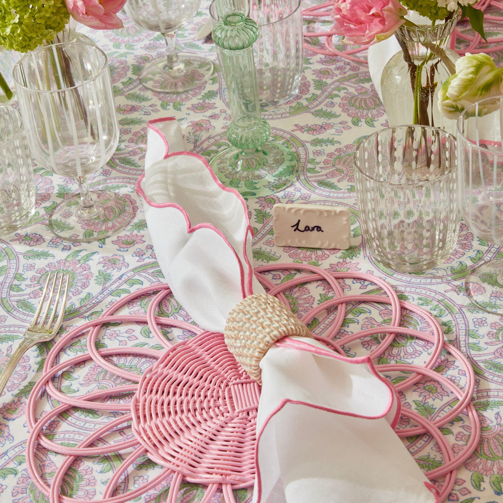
Question: How far is the clear stemmed glass seen at x=73, y=132 from where the picture was taken, in centimetres? A rough figure will do. Answer in JSON.
Answer: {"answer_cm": 74}

Question: How much distance separates the camera from the white linen napkin seen at x=381, y=59, in centimetres? A rough figure will do. Answer in JSON.
Answer: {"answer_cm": 88}

Question: Distance from camera to the clear glass vase seen at x=419, y=74: does it exceed 40 cm? Answer in JSON.
Answer: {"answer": true}

Question: Is pixel x=92, y=214 nearer the camera than the glass tumbler with dotted texture seen at x=408, y=196 is? Answer in JSON.
Answer: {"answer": false}

Question: Camera-to-pink rattan coil seen at x=199, y=412 range, in centimetres? A rough figure will do. Answer in JSON.
Answer: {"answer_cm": 63}

